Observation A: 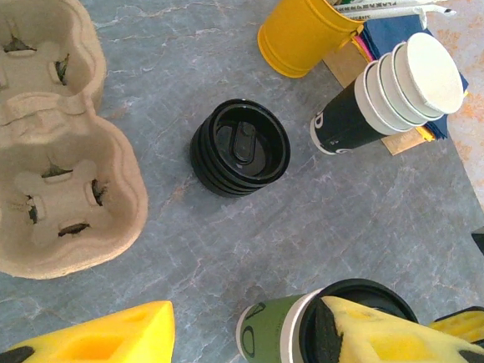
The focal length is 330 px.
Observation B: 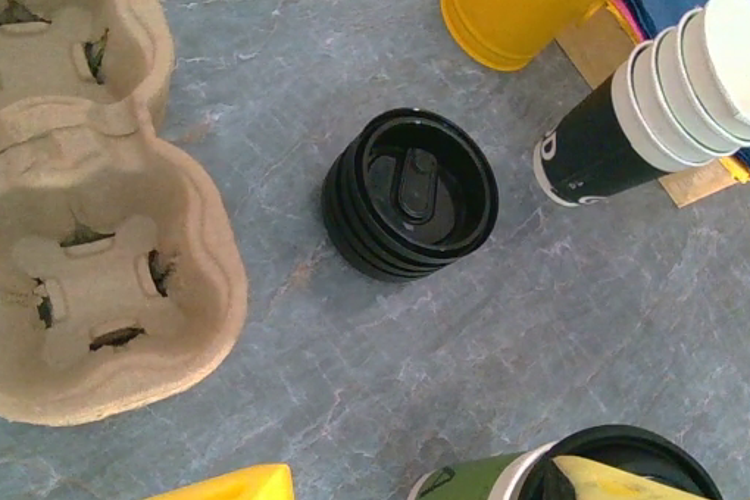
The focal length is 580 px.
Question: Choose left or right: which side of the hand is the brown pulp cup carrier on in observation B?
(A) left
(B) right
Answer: (A)

